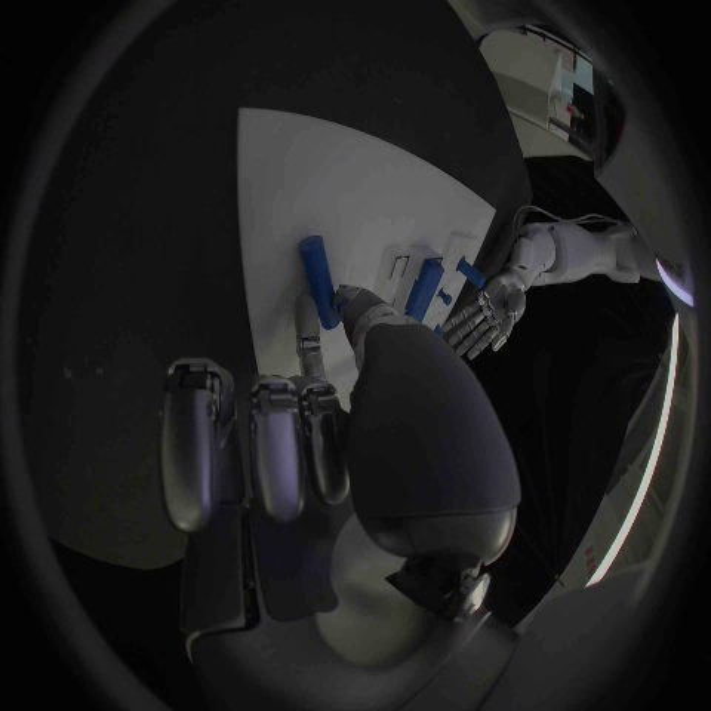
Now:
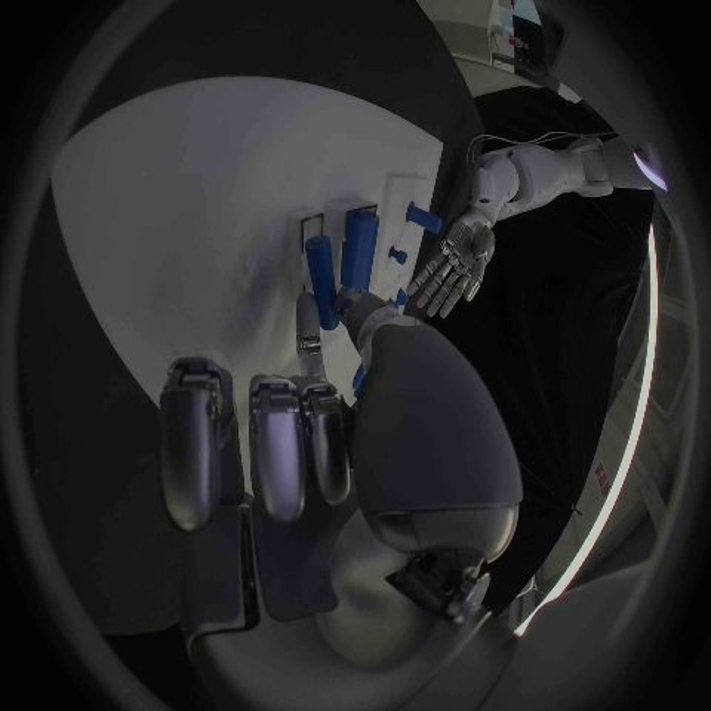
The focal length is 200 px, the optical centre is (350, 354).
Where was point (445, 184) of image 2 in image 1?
[490, 243]
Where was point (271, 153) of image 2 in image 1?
[387, 202]
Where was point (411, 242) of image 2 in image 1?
[455, 288]
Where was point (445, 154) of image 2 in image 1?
[495, 220]
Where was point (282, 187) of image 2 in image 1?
[386, 228]
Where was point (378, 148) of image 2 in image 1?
[449, 212]
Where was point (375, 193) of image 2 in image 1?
[441, 246]
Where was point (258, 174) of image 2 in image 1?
[376, 214]
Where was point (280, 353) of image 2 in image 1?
[347, 350]
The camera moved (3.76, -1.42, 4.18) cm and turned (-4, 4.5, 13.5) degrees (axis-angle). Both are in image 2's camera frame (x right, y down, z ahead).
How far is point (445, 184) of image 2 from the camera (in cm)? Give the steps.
Same point in image 1: (490, 243)
Lens distortion: too large to triangulate
Estimated depth ≈ 33.2 cm
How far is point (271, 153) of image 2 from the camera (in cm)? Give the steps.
Same point in image 1: (387, 202)
Lens distortion: too large to triangulate
Estimated depth ≈ 8.3 cm
